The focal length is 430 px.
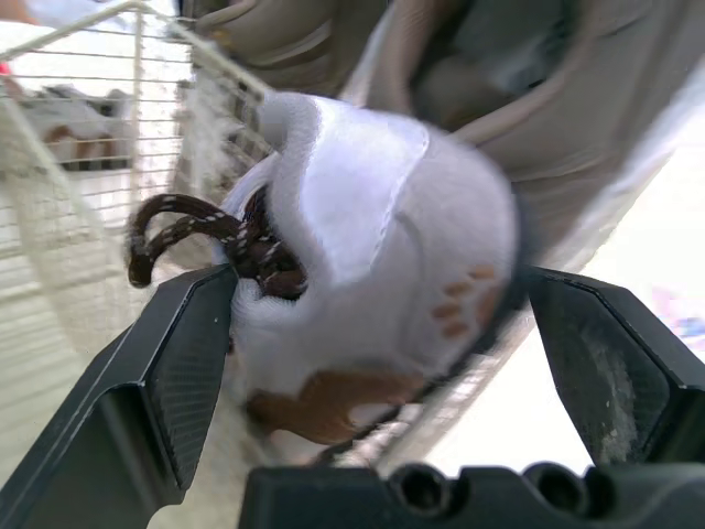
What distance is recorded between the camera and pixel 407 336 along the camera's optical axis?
0.095 metres

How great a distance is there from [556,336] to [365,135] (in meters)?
0.058

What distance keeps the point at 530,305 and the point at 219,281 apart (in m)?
0.068

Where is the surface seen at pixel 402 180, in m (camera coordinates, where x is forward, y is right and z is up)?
(0.090, 0.010, 0.018)

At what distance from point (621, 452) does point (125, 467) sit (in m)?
0.078

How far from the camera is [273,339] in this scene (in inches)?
3.68

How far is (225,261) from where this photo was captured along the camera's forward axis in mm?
98

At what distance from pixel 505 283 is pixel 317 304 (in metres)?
0.039

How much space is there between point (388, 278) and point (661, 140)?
0.301 feet

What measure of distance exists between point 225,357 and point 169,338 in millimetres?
31

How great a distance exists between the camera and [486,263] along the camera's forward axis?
0.293 ft

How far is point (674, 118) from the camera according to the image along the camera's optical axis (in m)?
0.115

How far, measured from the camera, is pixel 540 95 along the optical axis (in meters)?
0.111

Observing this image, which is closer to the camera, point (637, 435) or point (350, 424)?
point (637, 435)

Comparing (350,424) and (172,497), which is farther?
(350,424)

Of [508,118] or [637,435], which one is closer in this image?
[637,435]

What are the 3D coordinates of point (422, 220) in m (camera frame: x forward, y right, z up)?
(0.090, 0.014, 0.009)

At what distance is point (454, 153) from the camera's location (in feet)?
0.319

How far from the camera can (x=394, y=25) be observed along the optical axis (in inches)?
4.72

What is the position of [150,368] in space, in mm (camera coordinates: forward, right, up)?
(63, -30, -15)

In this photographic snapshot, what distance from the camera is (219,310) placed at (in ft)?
0.292
